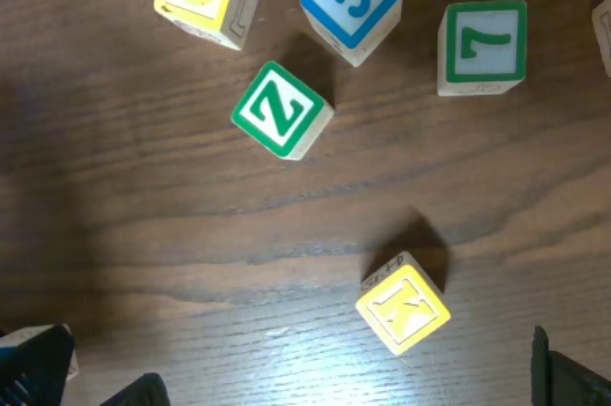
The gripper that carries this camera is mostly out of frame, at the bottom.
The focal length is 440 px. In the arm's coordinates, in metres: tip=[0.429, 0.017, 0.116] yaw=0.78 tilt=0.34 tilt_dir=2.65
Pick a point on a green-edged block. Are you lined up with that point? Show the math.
Green-edged block: pixel (283, 114)
Spot straight below the gripper: (362, 299)
Gap right in the picture: about -0.032 m
Gap up in the picture: about 0.077 m
Picture right, in the arm's axes = (cos(yaw), sin(yaw)) = (cos(0.78), sin(0.78)) = (0.711, 0.703)
Picture up, in the arm's axes = (-sin(yaw), cos(yaw)) = (-0.703, 0.711)
Move = gap right * picture right + gap up * picture up = -0.032 * (0.711, 0.703) + 0.077 * (-0.703, 0.711) = (-0.077, 0.032) m
Target = tip + move = (0.429, 0.017) + (-0.077, 0.032) = (0.352, 0.049) m
Length of the move = sqrt((-0.077)^2 + 0.032^2) = 0.083 m
Lined up (within 0.02 m)? 0.083 >= 0.02, so no
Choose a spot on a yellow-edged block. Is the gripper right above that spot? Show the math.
Yellow-edged block: pixel (401, 307)
Spot straight below the gripper: (362, 299)
Gap right in the picture: about 0.017 m
Gap up in the picture: about -0.003 m
Picture right, in the arm's axes = (cos(yaw), sin(yaw)) = (cos(0.78), sin(0.78)) = (0.711, 0.703)
Picture up, in the arm's axes = (-sin(yaw), cos(yaw)) = (-0.703, 0.711)
Move = gap right * picture right + gap up * picture up = 0.017 * (0.711, 0.703) + (-0.003) * (-0.703, 0.711) = (0.014, 0.010) m
Target = tip + move = (0.429, 0.017) + (0.014, 0.010) = (0.443, 0.027) m
Length of the move = sqrt(0.014^2 + 0.010^2) = 0.017 m
Lined up (within 0.02 m)? 0.017 < 0.02, so yes
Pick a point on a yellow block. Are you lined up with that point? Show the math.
Yellow block: pixel (202, 18)
Spot straight below the gripper: (362, 299)
Gap right in the picture: about -0.065 m
Gap up in the picture: about 0.115 m
Picture right, in the arm's axes = (cos(yaw), sin(yaw)) = (cos(0.78), sin(0.78)) = (0.711, 0.703)
Picture up, in the arm's axes = (-sin(yaw), cos(yaw)) = (-0.703, 0.711)
Move = gap right * picture right + gap up * picture up = -0.065 * (0.711, 0.703) + 0.115 * (-0.703, 0.711) = (-0.127, 0.036) m
Target = tip + move = (0.429, 0.017) + (-0.127, 0.036) = (0.302, 0.053) m
Length of the move = sqrt((-0.127)^2 + 0.036^2) = 0.132 m
Lined up (within 0.02 m)? 0.132 >= 0.02, so no
